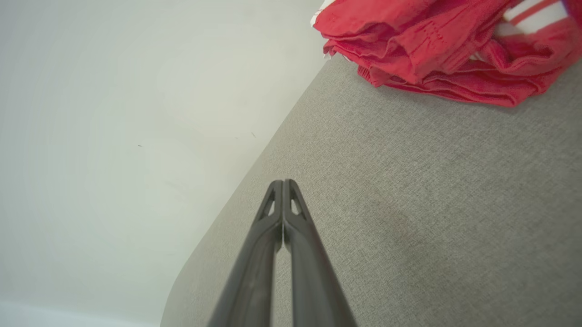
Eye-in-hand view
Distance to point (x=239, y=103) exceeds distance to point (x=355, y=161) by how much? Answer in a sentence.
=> In this image, point (x=239, y=103) is behind point (x=355, y=161) by roughly 33.9 cm.
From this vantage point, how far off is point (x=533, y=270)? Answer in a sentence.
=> Seen from the camera, point (x=533, y=270) lies at a depth of 10.5 cm.
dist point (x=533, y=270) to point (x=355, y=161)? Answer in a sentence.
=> Going straight from point (x=533, y=270) to point (x=355, y=161) covers 15.5 cm.
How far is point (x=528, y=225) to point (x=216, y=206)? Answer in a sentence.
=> Taking depth into account, point (x=528, y=225) and point (x=216, y=206) are 69.0 cm apart.
